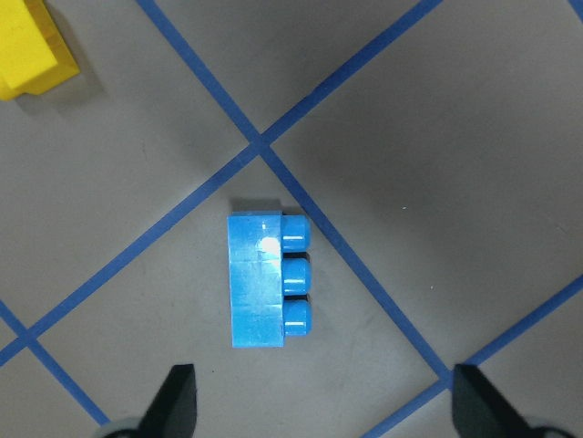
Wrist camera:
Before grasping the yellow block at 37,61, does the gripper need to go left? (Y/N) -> Y
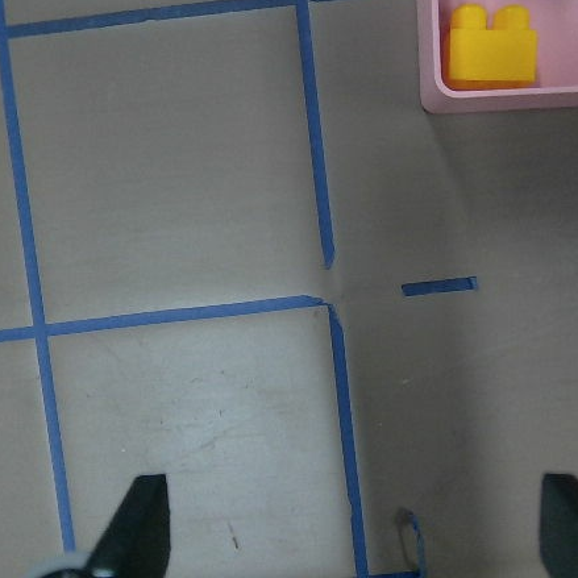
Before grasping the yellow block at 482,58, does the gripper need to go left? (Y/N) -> N
